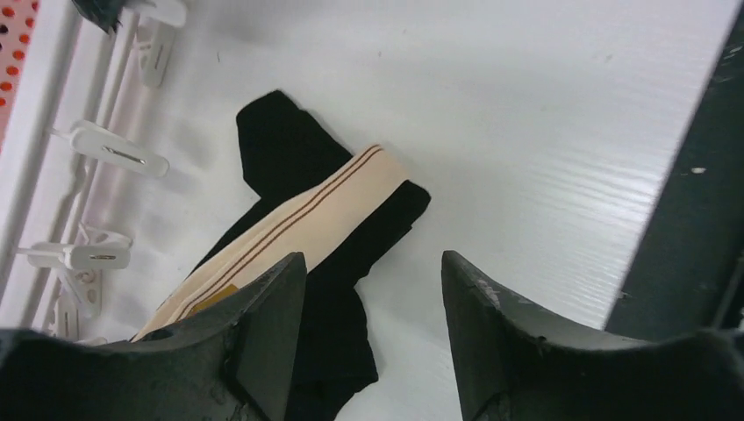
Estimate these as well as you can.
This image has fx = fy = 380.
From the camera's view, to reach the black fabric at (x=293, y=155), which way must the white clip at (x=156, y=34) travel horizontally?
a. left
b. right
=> b
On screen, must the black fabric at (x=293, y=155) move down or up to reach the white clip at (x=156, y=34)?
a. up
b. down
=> a
